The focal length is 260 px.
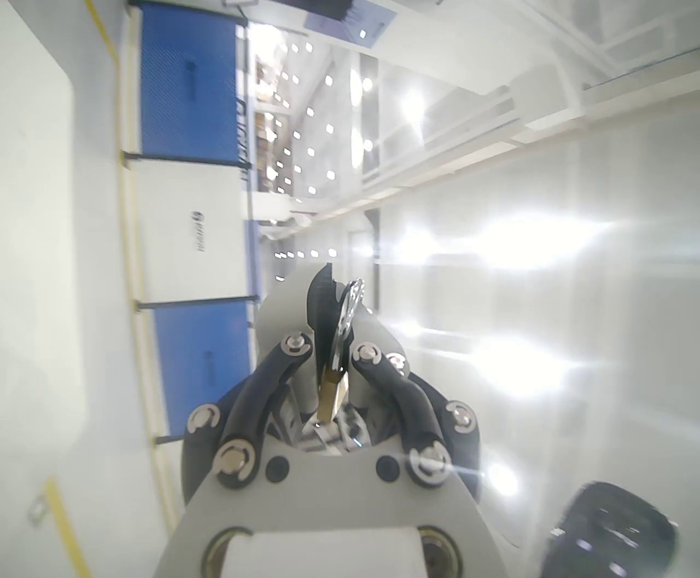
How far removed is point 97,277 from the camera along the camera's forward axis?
1.77m

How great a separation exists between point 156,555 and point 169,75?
4.56 meters

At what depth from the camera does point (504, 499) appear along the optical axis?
5330 millimetres

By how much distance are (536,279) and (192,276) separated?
5.57 meters

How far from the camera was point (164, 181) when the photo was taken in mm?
2436

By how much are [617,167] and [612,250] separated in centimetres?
124.8

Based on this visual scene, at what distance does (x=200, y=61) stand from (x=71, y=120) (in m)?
1.43

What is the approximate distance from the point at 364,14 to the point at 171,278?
9.707ft

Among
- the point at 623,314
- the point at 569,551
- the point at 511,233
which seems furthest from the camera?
the point at 511,233

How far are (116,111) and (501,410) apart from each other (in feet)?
24.62

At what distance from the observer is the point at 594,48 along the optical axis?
2.53 m

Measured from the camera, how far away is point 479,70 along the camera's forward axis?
2950 millimetres

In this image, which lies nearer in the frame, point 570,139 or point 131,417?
point 131,417

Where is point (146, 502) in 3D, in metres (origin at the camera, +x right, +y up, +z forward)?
(-1.822, -2.013, 2.272)

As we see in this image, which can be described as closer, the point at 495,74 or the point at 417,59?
the point at 417,59

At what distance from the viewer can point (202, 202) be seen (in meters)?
2.59

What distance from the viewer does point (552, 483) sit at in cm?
452.3

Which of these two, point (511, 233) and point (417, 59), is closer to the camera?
point (417, 59)

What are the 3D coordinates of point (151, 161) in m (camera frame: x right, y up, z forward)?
(-1.770, 1.191, 2.362)

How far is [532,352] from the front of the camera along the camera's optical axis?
4.85 meters

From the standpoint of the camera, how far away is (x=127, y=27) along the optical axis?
2.01 m

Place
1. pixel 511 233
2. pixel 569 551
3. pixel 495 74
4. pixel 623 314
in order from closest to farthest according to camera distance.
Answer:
pixel 569 551 → pixel 495 74 → pixel 623 314 → pixel 511 233

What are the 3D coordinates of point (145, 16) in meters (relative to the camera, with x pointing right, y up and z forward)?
(-1.725, 2.400, 2.030)
